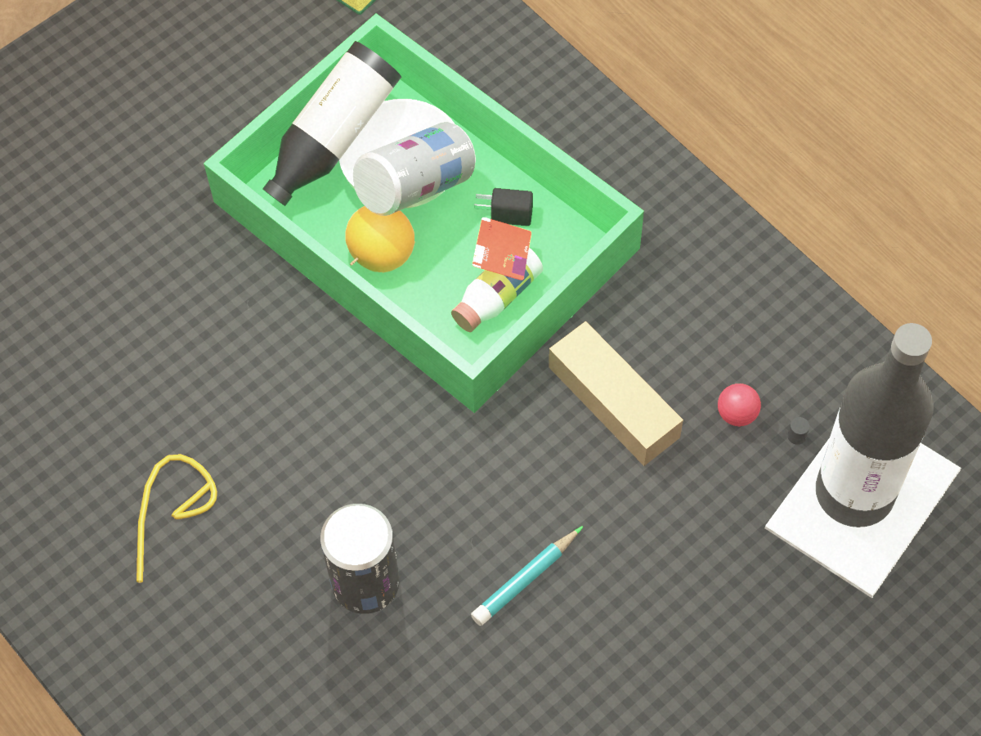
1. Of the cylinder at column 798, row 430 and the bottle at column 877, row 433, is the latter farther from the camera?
No
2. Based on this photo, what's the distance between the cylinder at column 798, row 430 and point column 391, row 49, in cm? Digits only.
61
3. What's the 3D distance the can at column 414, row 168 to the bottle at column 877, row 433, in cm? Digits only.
56
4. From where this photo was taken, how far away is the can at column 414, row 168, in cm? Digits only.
191
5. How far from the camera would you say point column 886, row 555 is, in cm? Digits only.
178
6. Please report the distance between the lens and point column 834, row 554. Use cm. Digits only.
178
